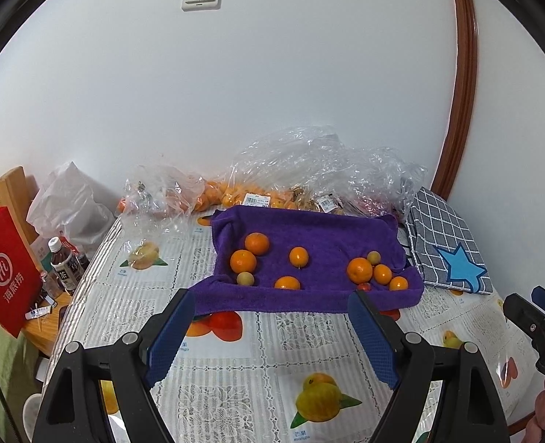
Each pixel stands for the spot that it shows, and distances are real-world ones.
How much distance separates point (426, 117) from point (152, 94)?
78.3 centimetres

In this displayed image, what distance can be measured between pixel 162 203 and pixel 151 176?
6.6cm

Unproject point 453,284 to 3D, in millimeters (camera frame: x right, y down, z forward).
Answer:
(360, 119, 329)

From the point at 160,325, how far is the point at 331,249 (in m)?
0.373

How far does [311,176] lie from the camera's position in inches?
20.81

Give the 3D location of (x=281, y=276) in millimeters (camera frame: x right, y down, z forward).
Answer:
(14, 86, 347)

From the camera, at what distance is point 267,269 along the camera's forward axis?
35.6 centimetres

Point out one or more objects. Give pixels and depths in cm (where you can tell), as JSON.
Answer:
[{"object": "bottle", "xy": [65, 267]}, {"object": "red paper bag", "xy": [6, 267]}, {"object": "pale green-yellow fruit", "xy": [245, 278], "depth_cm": 31.2}, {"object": "purple towel", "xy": [330, 234], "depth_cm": 45.4}, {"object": "grey checked cushion", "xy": [444, 241], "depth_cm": 43.3}, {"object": "small red fruit", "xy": [364, 287]}]

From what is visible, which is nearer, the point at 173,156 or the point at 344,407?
the point at 344,407

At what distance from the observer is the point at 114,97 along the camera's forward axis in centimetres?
40.7

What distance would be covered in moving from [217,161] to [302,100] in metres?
0.261

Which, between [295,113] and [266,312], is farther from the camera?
[295,113]

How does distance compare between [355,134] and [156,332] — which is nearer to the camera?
[156,332]

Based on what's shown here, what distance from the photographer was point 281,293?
281 mm

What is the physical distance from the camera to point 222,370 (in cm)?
21.3

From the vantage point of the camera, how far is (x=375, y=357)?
0.240 feet

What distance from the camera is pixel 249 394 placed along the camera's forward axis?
19.1 centimetres

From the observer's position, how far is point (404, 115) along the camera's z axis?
53.3 centimetres
